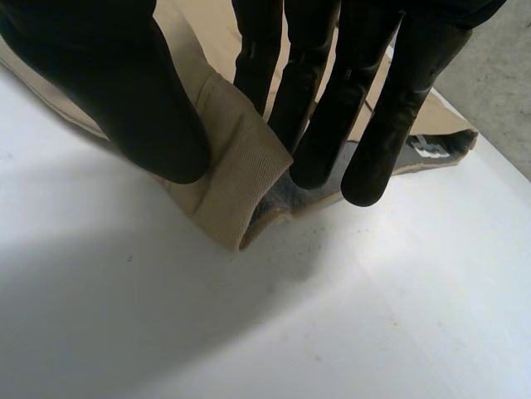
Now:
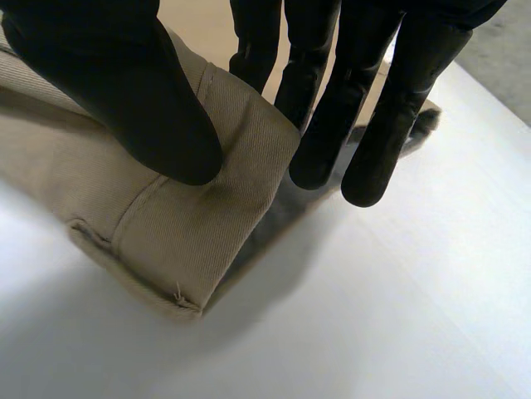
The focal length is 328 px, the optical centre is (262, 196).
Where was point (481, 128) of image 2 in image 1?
[527, 215]
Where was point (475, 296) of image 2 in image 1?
out of view
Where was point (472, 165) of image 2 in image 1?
[526, 257]
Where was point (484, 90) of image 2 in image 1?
[520, 175]
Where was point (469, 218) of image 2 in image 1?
out of view
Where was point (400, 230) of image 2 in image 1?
[452, 341]
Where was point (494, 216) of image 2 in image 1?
out of view
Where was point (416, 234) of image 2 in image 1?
[474, 351]
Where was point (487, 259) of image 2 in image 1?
out of view
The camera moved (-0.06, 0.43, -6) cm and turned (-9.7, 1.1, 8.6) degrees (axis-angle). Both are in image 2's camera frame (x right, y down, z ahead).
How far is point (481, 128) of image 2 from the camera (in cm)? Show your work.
Match in image 1: (527, 215)
Lens distortion: small
Corrected for the turn = (527, 215) rotated by (9.7, -1.1, -8.6) degrees = (516, 120)
Parallax in x = 516 − 481 = 35 px
Pixels from centre = 516 − 262 = 254 px
Depth = (focal length × move right − pixels from centre × move ahead) / parallax = (328 × (-0.06) − 254 × (-6)) / 35 = (-19.68 − (-1524)) / 35 = 1504.32 / 35 = 43.0 cm
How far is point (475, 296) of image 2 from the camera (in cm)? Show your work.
Match in image 1: out of view, so can't triangulate
Depth ≈ 21.7 cm
